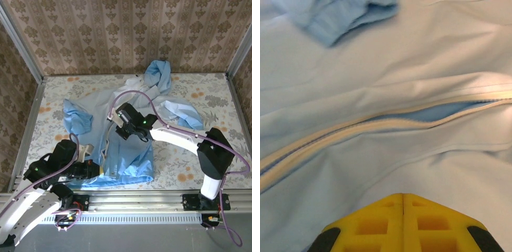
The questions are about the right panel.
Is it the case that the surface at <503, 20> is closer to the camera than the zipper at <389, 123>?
no

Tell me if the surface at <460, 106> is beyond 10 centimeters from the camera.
yes

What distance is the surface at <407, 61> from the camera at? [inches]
8.6 inches

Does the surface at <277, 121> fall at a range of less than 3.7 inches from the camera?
no

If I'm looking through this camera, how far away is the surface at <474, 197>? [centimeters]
18.4 centimeters

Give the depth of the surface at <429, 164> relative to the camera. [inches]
7.6 inches

